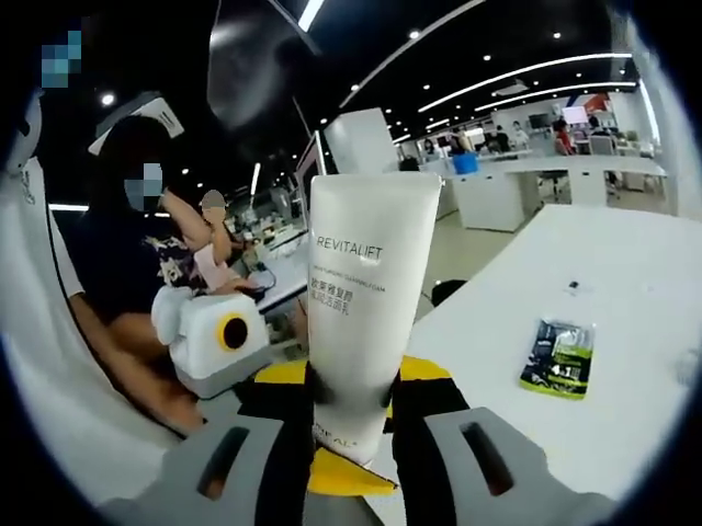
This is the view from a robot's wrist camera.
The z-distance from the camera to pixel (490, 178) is 86.8 inches.
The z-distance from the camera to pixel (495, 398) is 9.2 inches.
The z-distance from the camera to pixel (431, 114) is 191.5 inches.
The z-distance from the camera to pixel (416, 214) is 2.6 inches.
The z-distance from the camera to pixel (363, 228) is 2.9 inches.
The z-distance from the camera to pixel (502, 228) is 94.1 inches.
